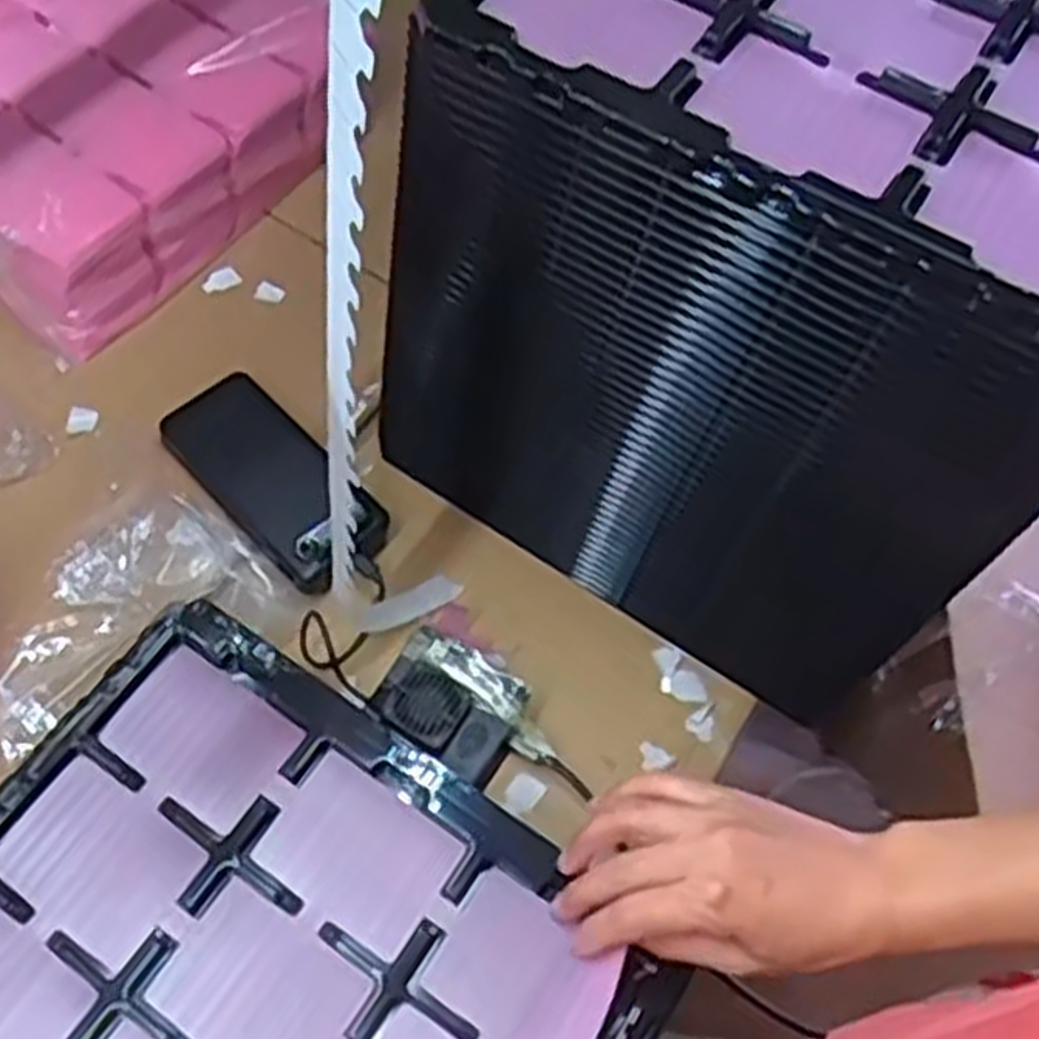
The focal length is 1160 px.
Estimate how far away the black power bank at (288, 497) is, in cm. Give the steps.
Edges: (200, 394), (371, 564)
True size ≈ 15.7 cm
Apparent size = √((371 - 200)² + (564 - 394)²) = 241 px
Depth = focal length · true size / apparent size = 1160 · 15.7 / 241 = 75.6 cm
